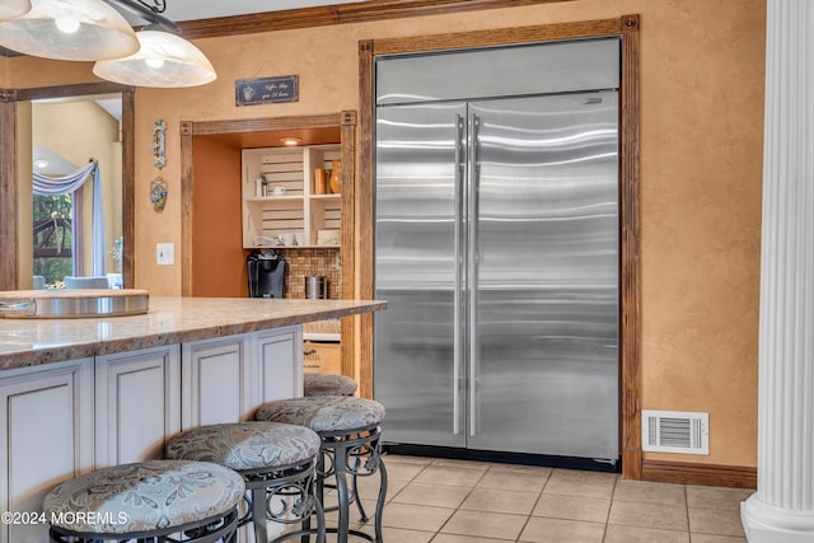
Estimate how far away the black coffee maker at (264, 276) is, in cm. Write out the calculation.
Endpoints: (266, 249), (266, 297)
Physical size: about 34.5 cm
Size in the image = 297 - 249 = 48 px
Focal length: about 720 px
Distance = focal length * physical size / size in the image = 720 * 34.5 / 48 = 517.5 cm
